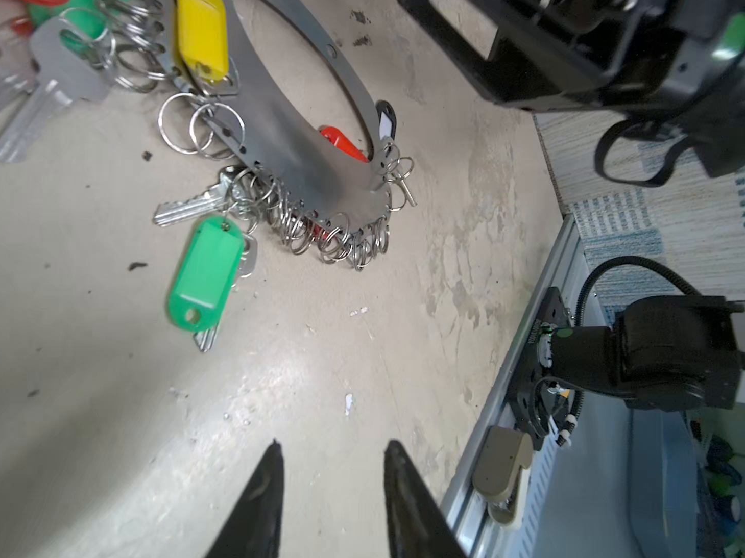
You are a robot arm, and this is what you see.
What horizontal direction, left or right, takes the grey plate at (328, 179) to the green tag at (205, 279) in this picture?
Answer:
Left
gripper close to the yellow tag at (201, 16): should it move right or left to line up?
Answer:
Left
in the picture, is the green tag at (205, 279) down or up relative to the grey plate at (328, 179)?
Answer:
Down
Answer up or down. In the frame, which way is the yellow tag at (201, 16) from the grey plate at (328, 179)?
Answer:
Up
